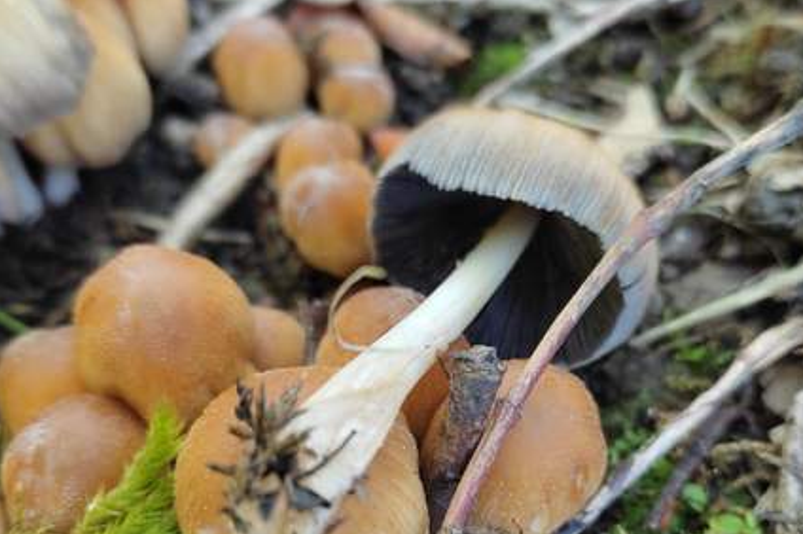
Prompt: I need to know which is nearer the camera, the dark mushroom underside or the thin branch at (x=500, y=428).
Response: the thin branch

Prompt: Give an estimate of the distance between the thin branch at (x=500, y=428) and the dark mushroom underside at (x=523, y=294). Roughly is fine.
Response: 2 inches

